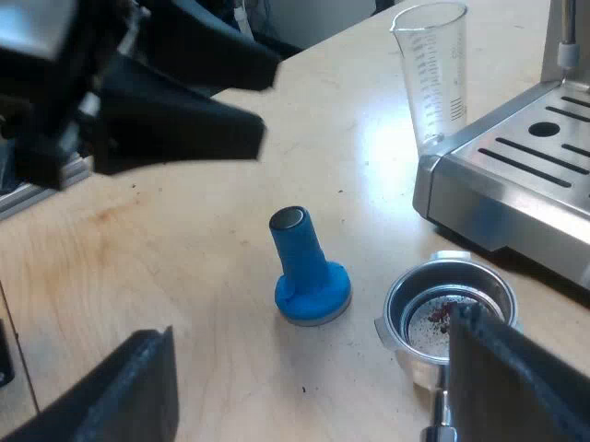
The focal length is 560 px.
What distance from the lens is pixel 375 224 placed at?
425 millimetres

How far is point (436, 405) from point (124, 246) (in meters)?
0.32

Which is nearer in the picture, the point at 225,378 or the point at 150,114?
the point at 150,114

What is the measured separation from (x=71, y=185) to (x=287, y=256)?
0.35 meters

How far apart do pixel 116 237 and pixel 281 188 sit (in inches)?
5.94

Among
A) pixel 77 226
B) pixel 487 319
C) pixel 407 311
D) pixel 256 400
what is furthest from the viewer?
pixel 77 226

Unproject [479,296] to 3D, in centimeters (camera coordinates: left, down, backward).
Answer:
(-8.8, 3.2, -28.2)

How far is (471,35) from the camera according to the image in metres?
0.65

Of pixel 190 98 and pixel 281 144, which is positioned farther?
pixel 281 144

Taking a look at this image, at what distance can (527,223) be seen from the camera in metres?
0.32

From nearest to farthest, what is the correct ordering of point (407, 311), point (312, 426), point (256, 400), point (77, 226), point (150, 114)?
point (150, 114) → point (407, 311) → point (312, 426) → point (256, 400) → point (77, 226)

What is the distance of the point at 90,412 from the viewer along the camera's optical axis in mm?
78

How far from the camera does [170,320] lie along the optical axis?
1.299ft

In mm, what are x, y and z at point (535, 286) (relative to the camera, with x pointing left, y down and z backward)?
(-140, 34, -342)

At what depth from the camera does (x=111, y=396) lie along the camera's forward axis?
0.273ft

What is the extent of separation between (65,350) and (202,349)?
106mm

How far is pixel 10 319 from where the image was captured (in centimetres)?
44.2

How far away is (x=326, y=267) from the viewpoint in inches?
13.87

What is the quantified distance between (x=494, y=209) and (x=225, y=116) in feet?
0.57

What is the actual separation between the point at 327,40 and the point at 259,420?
1.831ft

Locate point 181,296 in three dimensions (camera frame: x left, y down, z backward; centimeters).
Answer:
(8.9, 4.8, -41.3)

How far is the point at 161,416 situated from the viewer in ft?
0.35

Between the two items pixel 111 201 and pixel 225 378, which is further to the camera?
pixel 111 201
